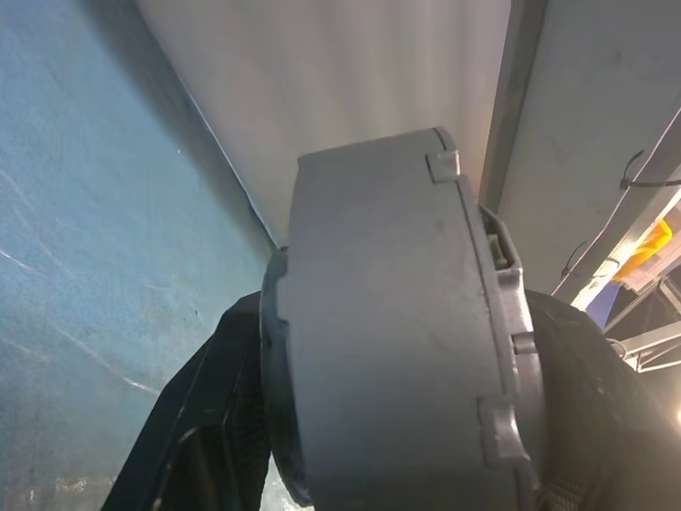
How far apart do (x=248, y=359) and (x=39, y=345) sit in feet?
0.43

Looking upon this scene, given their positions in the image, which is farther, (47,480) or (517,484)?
(47,480)

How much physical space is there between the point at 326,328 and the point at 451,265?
0.071 feet

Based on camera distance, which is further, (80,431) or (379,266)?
(80,431)

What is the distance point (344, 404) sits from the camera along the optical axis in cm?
6.2

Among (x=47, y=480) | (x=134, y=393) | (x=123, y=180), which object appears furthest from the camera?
(x=123, y=180)

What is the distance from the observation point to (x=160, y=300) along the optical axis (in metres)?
0.27

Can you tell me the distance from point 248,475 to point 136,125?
353 mm

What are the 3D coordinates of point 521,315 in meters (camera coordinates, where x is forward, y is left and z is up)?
(0.065, -0.028, -0.009)

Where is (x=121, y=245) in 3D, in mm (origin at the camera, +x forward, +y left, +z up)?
(247, 131, 9)

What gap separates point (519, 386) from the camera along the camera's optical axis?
0.06 m

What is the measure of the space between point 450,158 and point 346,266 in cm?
2.7

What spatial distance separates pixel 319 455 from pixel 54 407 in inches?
5.47

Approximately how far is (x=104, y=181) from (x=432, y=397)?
26.1cm

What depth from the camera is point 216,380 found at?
0.07 meters

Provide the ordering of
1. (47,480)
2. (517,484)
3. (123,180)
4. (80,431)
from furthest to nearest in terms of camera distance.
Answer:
(123,180)
(80,431)
(47,480)
(517,484)

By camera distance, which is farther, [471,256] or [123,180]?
[123,180]

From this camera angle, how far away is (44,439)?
0.14 metres

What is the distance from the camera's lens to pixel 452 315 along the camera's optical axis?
6.2 cm

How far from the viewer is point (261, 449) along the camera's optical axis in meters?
0.07

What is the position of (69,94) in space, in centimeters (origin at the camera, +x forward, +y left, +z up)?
(25.5, 17.0, 10.4)

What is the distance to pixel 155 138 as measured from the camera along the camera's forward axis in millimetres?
377

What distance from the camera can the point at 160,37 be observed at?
0.49 m
